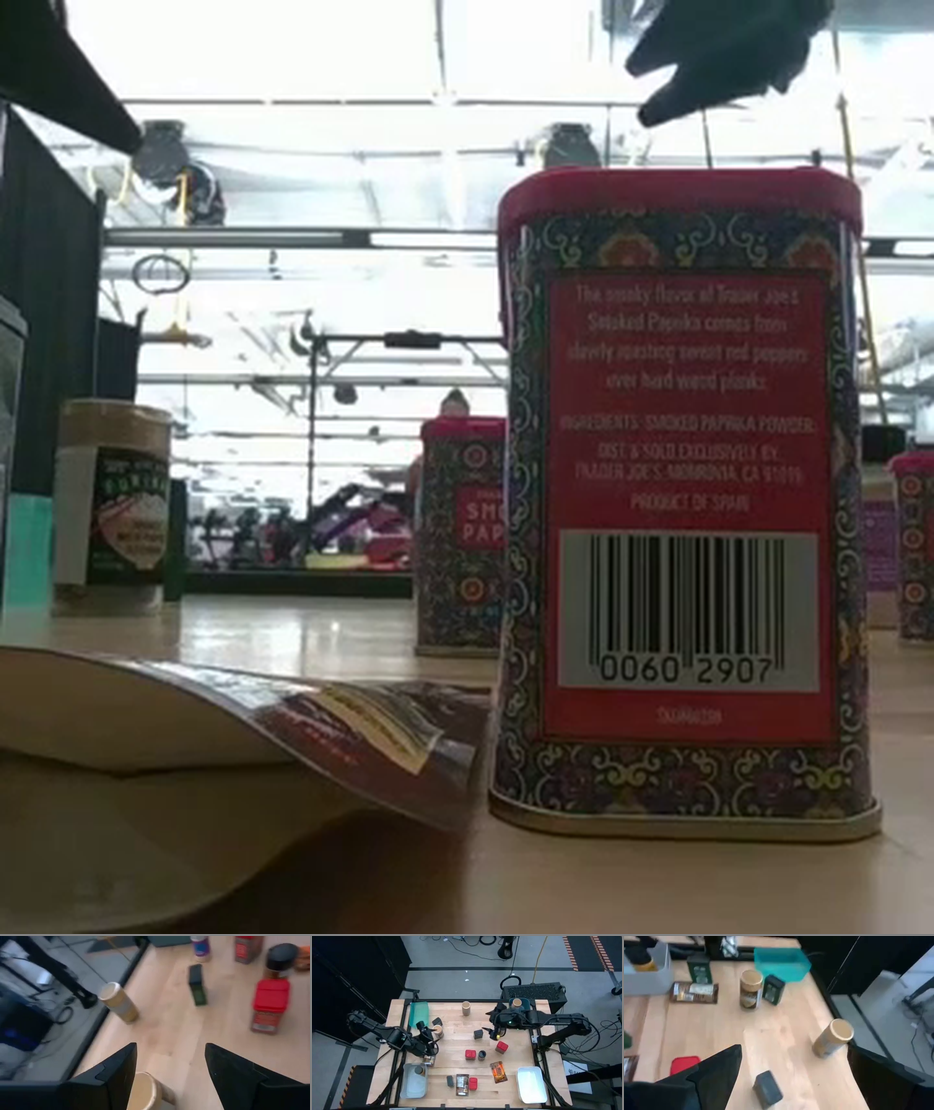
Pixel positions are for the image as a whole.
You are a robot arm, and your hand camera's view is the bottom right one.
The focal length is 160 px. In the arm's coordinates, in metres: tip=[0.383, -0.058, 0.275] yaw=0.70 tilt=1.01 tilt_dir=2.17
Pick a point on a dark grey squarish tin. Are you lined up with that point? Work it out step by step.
Dark grey squarish tin: pixel (767, 1088)
Where the gripper would land if it went straight down: (767, 1103)
Error right in the image ≈ -0.001 m
Error up in the image ≈ 0.025 m
Image right, in the arm's axes = (cos(yaw), sin(yaw)) = (cos(0.70), sin(0.70)) = (0.765, 0.644)
Image up, in the arm's axes = (-sin(yaw), cos(yaw)) = (-0.644, 0.765)
Move = error right × image right + error up × image up = -0.001 × (0.765, 0.644) + 0.025 × (-0.644, 0.765) = (-0.017, 0.018) m
New position = tip + move = (0.383, -0.058) + (-0.017, 0.018) = (0.366, -0.040) m
Distance to move = √((-0.017)² + 0.018²) = 0.025 m
Lined up (within 0.02 m)? 0.025 ≥ 0.02, so no
